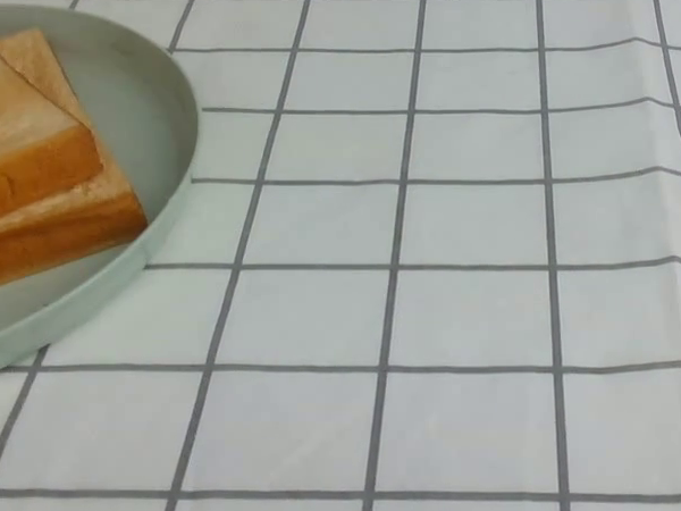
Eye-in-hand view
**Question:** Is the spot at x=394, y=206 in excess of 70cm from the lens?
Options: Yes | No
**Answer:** No

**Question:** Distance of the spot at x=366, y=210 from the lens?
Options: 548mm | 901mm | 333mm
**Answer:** 333mm

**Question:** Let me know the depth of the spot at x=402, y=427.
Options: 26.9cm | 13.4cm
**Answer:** 26.9cm

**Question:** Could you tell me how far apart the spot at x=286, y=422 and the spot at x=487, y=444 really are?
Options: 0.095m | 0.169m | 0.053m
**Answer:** 0.053m

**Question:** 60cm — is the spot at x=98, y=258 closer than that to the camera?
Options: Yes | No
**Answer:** Yes

